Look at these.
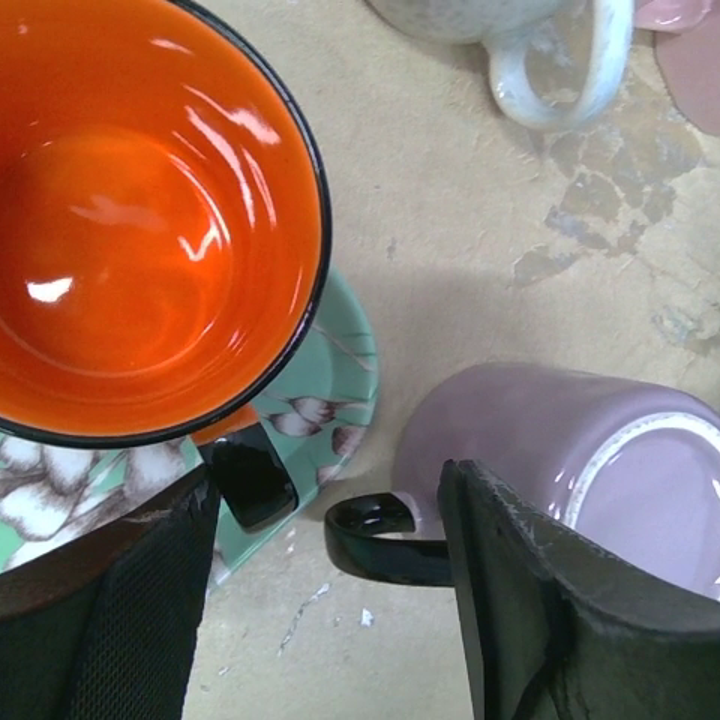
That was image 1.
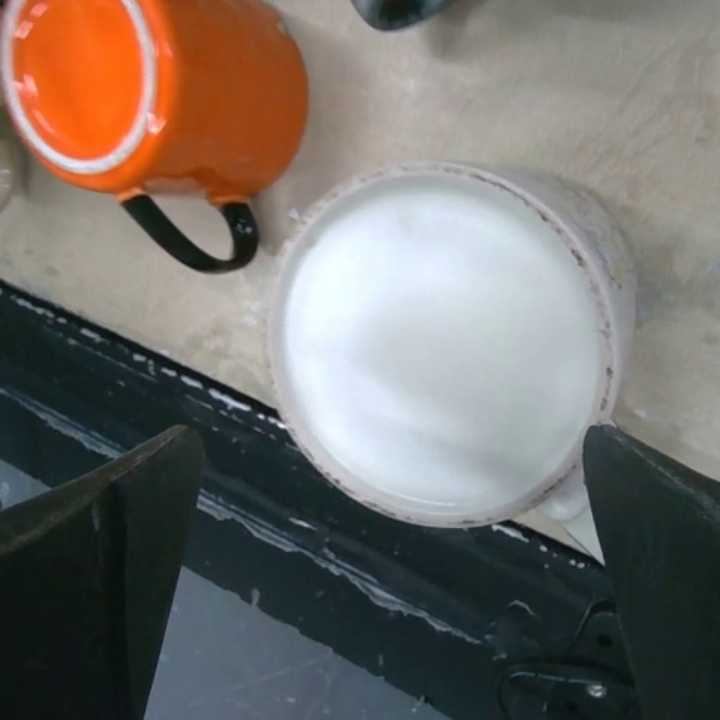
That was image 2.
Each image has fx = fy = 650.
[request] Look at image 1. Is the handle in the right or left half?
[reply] right
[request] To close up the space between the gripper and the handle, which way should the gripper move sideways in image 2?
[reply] left
